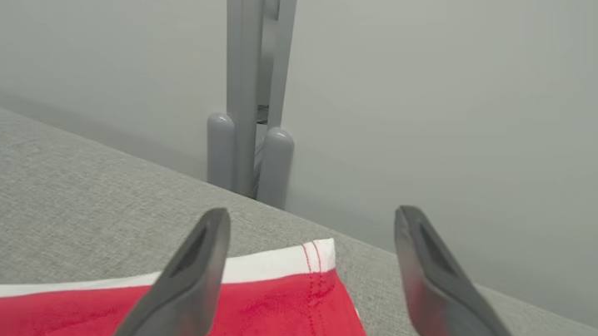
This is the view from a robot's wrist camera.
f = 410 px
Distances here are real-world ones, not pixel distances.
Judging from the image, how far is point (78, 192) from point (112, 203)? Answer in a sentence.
The vector from point (78, 192) to point (112, 203) has a length of 2.1 centimetres.

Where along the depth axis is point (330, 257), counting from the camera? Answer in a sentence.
The camera is separated from point (330, 257) by 23.0 centimetres.

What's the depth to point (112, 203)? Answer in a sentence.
The distance between the camera and point (112, 203) comes out to 23.5 centimetres.

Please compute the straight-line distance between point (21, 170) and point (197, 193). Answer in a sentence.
The segment joining point (21, 170) and point (197, 193) has a length of 10.3 centimetres.

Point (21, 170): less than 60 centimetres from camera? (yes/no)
yes

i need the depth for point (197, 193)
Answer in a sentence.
The scene depth at point (197, 193) is 25.6 centimetres.

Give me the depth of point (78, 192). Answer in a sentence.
Looking through the camera, point (78, 192) is about 23.7 centimetres away.

